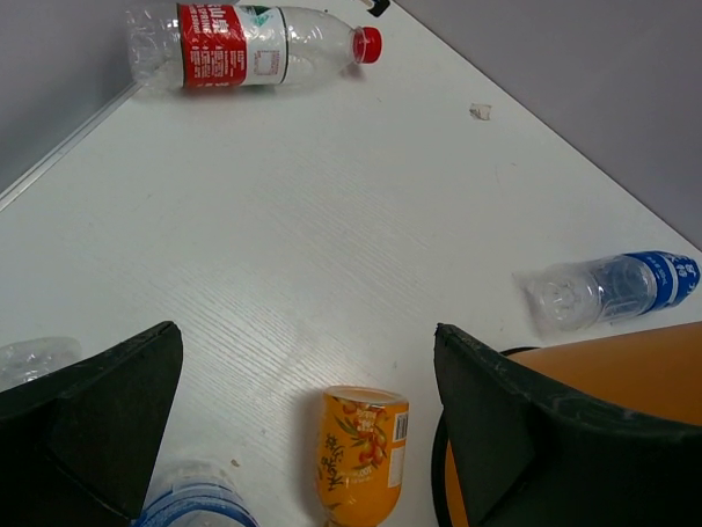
<question>Sweeping your gaze up the frame from its lower edge, which would you notice first, the orange bottle located at (366, 419) or the blue tag located at (674, 271)?</question>
<answer>the orange bottle</answer>
<question>If the picture were flipped upside down, would the orange bottle located at (366, 419) be below the blue tag located at (674, 271)?</question>
<answer>no</answer>
<question>Trimming a strip off just one side edge, which side, right or left, would you crop to cut out the blue tag located at (674, 271) but keep the orange bottle located at (366, 419)?</question>
<answer>right</answer>
<question>Suppose a coordinate system puts the orange bottle located at (366, 419) at a higher x than the blue tag located at (674, 271). Toward which image side, right or left, does x increase?</question>
<answer>left</answer>
<question>Flicking between left and right images of a stereo camera here, which would appear to jump more: the orange bottle located at (366, 419) or the blue tag located at (674, 271)?</question>
<answer>the orange bottle</answer>
